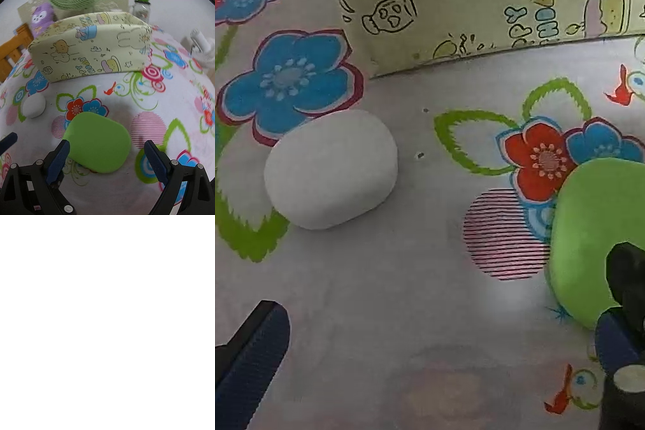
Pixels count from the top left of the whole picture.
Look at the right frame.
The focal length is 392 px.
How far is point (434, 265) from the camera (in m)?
0.143
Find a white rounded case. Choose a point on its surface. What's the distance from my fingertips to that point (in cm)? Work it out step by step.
Where the fingertips would meet: at (439, 297), depth ~ 13.1 cm
White rounded case: at (331, 169), depth ~ 14.7 cm
Forward = object depth - fingertip depth = 14.7 - 13.1 = 1.6 cm
Right of the fingertips ~ -4.2 cm
Down from the fingertips ~ -4.5 cm
Straight-line distance = sqrt(forward**2 + right**2 + down**2) = sqrt(1.6**2 + (-4.2)**2 + (-4.5)**2) = 6.4 cm
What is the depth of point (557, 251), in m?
0.138
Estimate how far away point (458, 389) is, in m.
0.121
